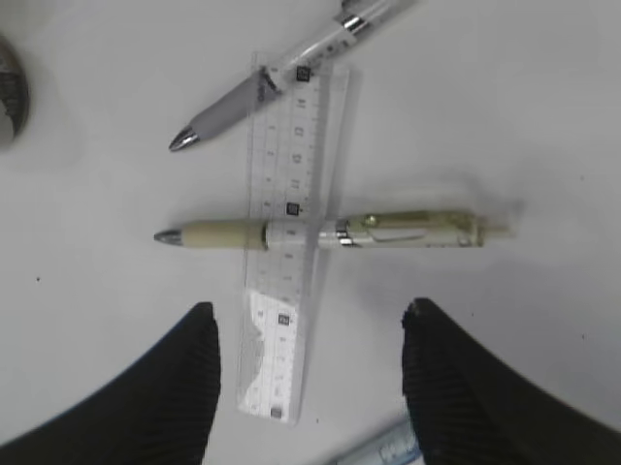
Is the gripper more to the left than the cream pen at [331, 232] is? yes
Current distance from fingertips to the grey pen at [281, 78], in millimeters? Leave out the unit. 105
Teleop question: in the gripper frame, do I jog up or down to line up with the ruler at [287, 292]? down
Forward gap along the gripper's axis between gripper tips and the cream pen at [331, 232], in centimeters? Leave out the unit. 7.6
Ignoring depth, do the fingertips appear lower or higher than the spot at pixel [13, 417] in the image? higher
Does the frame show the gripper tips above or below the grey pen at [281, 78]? below
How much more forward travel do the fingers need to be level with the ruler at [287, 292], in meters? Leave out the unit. 0.076
